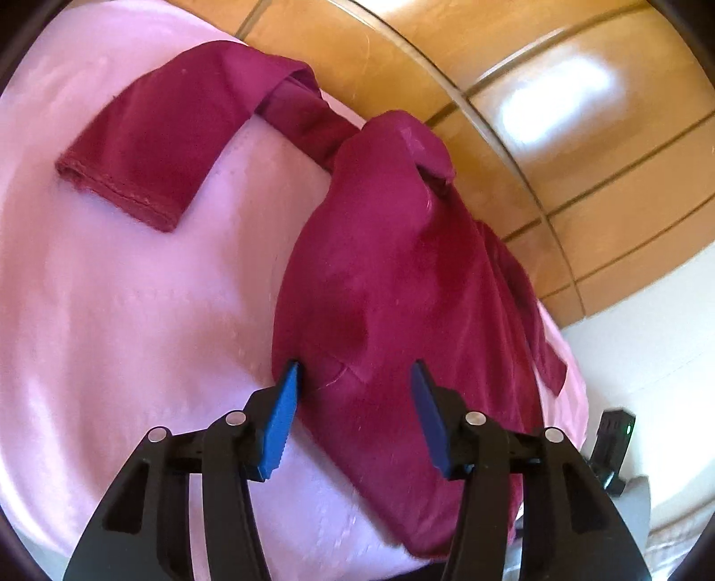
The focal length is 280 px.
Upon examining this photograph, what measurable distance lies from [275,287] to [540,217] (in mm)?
668

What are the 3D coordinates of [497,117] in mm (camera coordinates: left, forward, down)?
(-263, 381, -339)

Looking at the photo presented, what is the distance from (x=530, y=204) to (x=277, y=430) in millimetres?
676

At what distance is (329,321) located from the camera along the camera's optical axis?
0.129 metres

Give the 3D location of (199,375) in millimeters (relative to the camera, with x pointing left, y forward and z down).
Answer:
(68, 101, 33)

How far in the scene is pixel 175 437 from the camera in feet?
0.210

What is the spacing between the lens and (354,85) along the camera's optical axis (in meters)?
0.375

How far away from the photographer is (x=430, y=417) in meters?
0.089

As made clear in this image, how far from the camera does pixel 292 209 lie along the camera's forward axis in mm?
179

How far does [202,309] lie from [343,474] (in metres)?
0.110

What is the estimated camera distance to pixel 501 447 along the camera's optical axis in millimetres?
61

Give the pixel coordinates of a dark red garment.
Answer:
(389, 286)

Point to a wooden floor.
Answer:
(559,112)

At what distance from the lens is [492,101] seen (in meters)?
0.357

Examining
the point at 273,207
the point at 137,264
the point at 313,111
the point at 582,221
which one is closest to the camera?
the point at 137,264

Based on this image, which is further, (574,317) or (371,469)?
(574,317)

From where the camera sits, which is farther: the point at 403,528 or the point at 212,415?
the point at 403,528

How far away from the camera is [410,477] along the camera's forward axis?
132 mm

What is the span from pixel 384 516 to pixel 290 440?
7.7 centimetres

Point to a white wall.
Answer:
(648, 358)

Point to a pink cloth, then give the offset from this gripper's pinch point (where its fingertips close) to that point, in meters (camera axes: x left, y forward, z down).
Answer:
(134, 335), offset (0.093, -0.045, -0.019)
